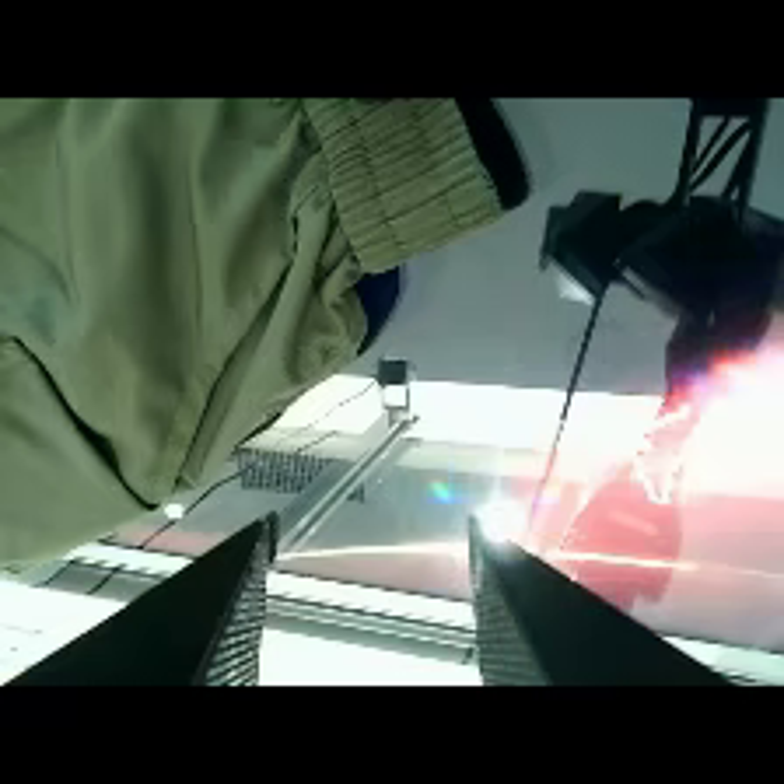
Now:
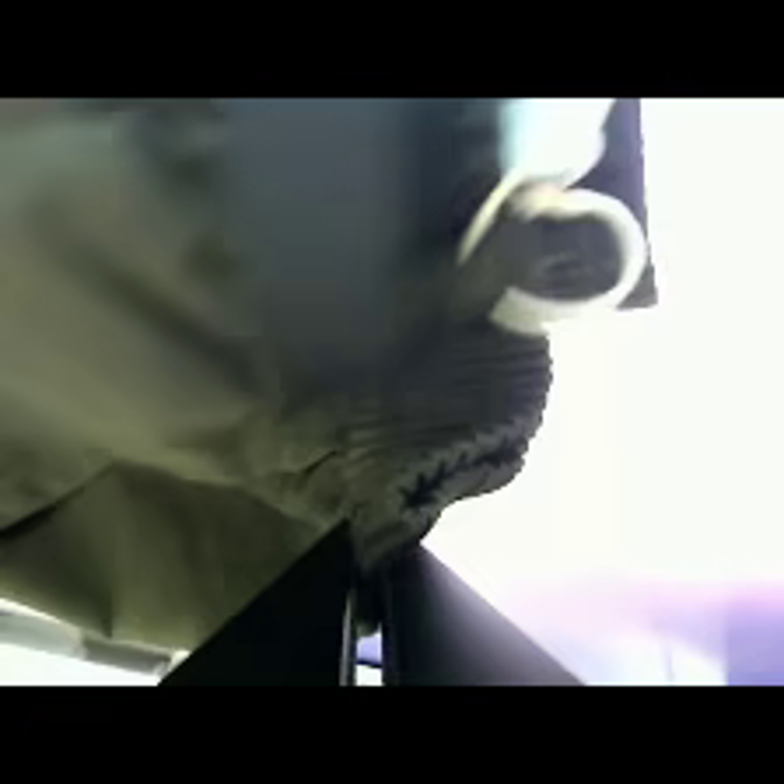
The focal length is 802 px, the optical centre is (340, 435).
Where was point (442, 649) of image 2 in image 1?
on the gripper
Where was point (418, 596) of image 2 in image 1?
on the gripper
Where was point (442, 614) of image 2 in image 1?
on the gripper
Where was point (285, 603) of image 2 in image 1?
on the gripper
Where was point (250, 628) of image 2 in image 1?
on the gripper
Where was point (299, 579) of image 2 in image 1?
on the gripper
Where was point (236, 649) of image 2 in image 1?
on the gripper
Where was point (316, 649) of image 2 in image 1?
on the gripper
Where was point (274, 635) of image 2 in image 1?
on the gripper
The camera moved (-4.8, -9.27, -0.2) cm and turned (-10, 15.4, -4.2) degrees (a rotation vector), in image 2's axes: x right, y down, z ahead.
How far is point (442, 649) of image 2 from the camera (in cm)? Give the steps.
In image 1: it moves with the camera, so can't triangulate
Depth ≈ 11.0 cm
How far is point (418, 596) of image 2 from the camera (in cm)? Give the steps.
In image 1: it moves with the camera, so can't triangulate
Depth ≈ 12.8 cm
